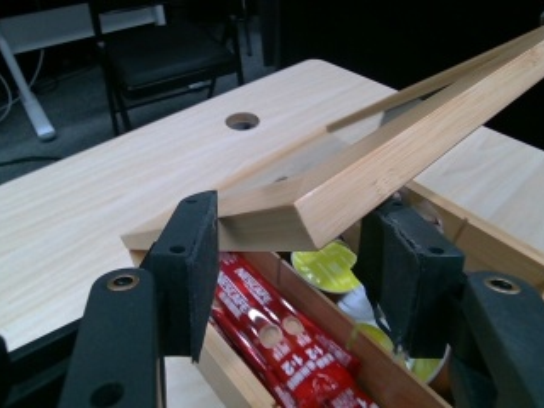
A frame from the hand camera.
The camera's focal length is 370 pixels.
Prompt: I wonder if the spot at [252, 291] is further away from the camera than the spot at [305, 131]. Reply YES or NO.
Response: NO

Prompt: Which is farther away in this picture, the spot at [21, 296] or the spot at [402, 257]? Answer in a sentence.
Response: Measured from the camera, the farther of the spot at [21, 296] and the spot at [402, 257] is the spot at [21, 296].

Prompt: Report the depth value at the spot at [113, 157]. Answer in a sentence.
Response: Along the camera's viewing axis, the spot at [113, 157] is 47.0 cm out.

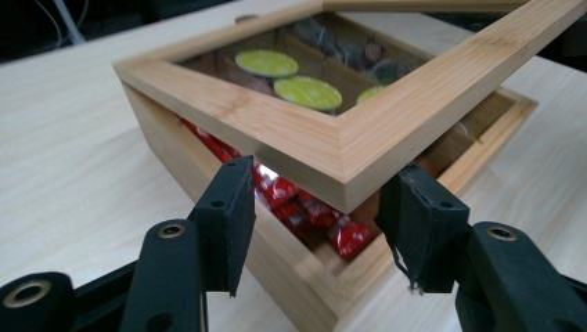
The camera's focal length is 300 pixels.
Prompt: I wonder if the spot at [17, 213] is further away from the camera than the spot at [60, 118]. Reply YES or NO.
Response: NO

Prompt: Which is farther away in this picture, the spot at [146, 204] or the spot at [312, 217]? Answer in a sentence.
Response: Measured from the camera, the farther of the spot at [146, 204] and the spot at [312, 217] is the spot at [146, 204].

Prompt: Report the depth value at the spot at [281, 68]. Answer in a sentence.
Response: Along the camera's viewing axis, the spot at [281, 68] is 24.7 cm out.

